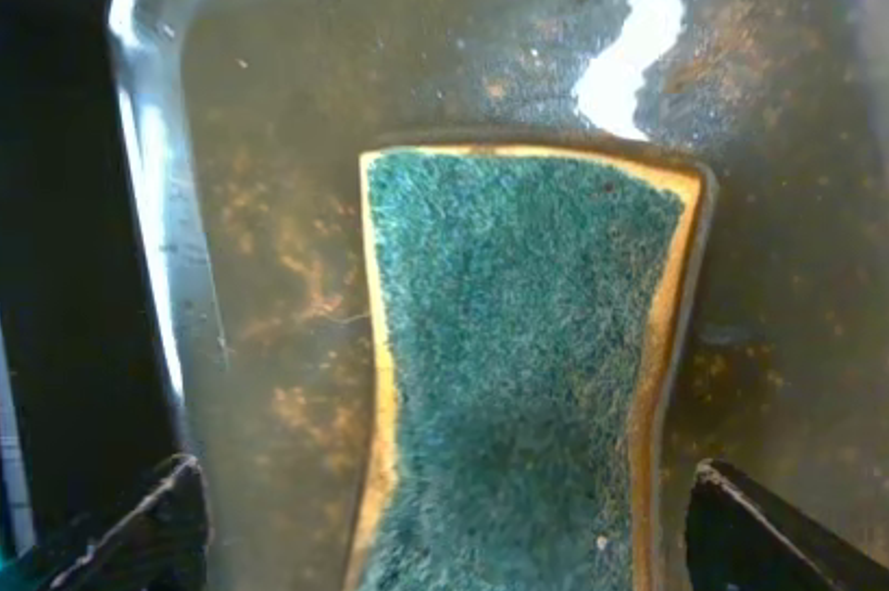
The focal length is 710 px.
In the gripper's camera frame, the direction toward the sponge at (527, 340) is up.
The camera sees the sponge at (527, 340) at a depth of eleven centimetres.
Horizontally, the sponge at (527, 340) is offset from the gripper to the right.
